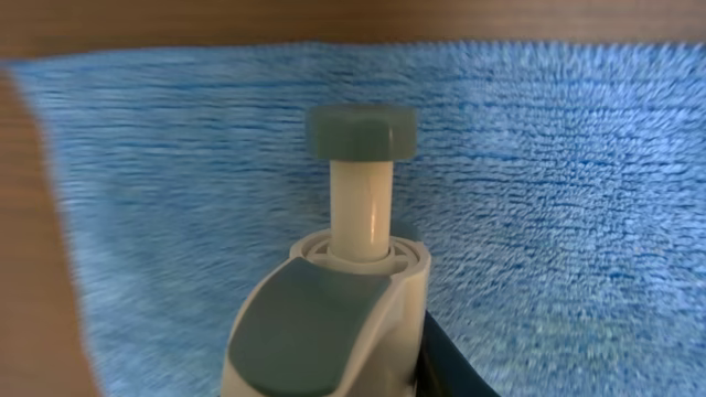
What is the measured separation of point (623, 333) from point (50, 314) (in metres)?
0.246

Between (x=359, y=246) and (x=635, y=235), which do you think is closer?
(x=359, y=246)

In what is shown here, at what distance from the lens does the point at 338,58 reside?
4.41 inches

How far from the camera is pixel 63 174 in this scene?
0.490ft

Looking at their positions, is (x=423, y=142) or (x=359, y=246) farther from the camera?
(x=423, y=142)

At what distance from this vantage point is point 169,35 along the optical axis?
122 millimetres

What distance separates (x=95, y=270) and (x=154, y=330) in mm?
38

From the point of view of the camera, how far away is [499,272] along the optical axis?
12.0 centimetres

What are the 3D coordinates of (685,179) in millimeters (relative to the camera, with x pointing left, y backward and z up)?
(-97, -101, 6)

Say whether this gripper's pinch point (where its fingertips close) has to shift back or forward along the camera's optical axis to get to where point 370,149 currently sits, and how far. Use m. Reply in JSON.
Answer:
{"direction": "back", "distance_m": 0.021}

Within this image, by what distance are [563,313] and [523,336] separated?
0.015 meters

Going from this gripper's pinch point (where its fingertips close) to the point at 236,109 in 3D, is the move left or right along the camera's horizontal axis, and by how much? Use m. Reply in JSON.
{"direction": "left", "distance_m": 0.038}

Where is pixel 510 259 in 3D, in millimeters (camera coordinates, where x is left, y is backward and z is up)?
(-54, -118, -20)

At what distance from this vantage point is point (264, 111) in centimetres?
12.2

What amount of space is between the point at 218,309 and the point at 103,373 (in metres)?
0.085

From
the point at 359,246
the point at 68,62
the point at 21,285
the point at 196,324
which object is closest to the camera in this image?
the point at 359,246

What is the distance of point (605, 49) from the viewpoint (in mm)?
97

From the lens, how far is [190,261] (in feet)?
0.480

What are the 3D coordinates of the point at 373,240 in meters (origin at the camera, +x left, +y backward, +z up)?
(-0.007, -0.083, -0.010)

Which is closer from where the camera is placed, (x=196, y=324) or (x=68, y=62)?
(x=68, y=62)

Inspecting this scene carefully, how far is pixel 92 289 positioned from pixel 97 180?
55 mm

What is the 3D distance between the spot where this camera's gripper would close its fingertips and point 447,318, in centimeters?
4.9

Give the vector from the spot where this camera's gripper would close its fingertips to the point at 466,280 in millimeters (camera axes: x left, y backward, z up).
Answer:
(-41, -27, 8)

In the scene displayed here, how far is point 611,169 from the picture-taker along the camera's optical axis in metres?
0.104

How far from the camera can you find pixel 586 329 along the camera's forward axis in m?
0.119

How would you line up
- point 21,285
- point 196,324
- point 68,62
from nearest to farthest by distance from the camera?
point 68,62, point 196,324, point 21,285

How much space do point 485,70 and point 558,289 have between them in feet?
0.245
